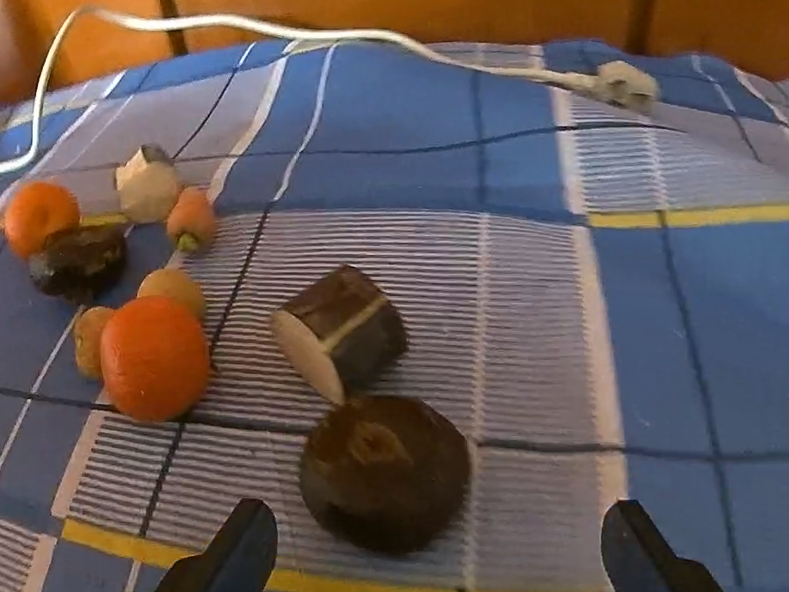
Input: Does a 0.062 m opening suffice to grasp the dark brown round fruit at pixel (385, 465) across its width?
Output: yes
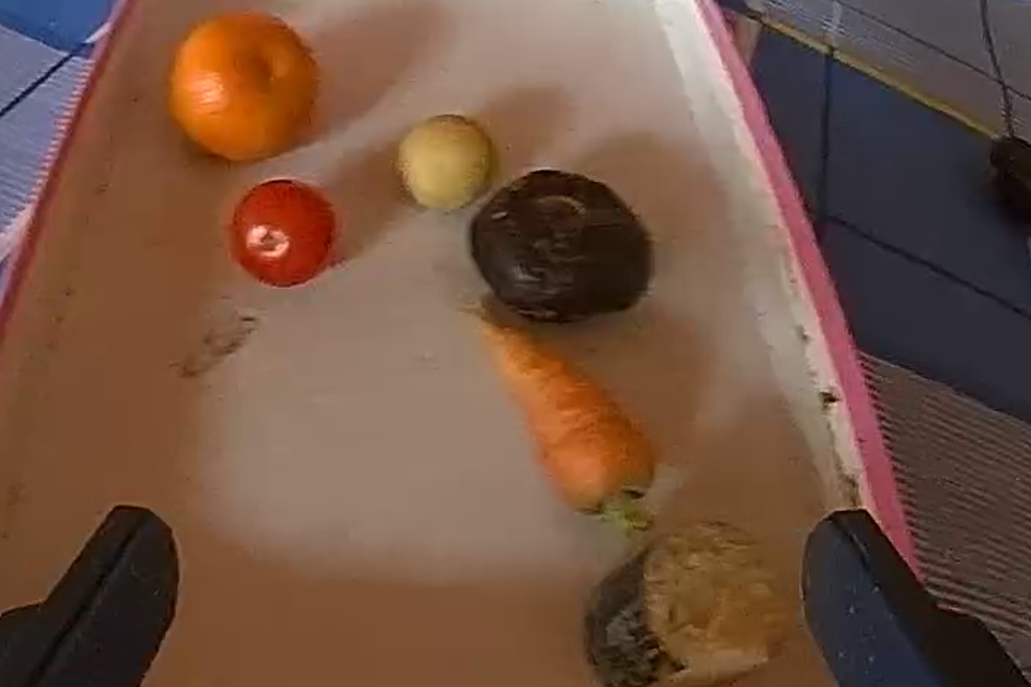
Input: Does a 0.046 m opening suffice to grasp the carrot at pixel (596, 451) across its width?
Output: yes
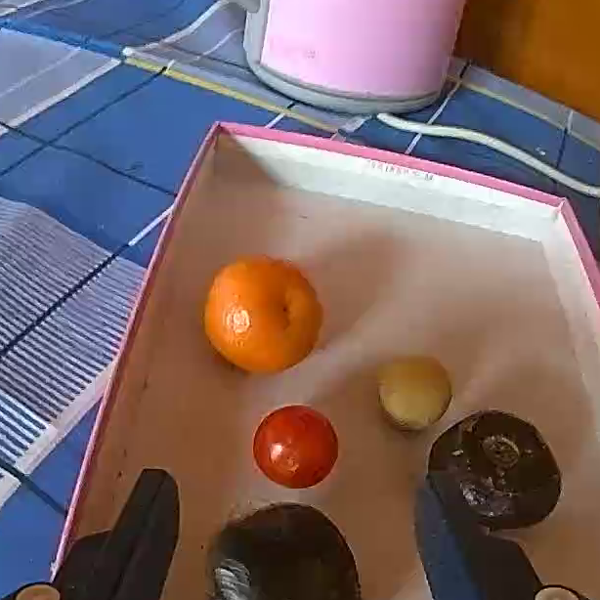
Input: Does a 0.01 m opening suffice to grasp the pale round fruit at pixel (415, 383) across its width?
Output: no
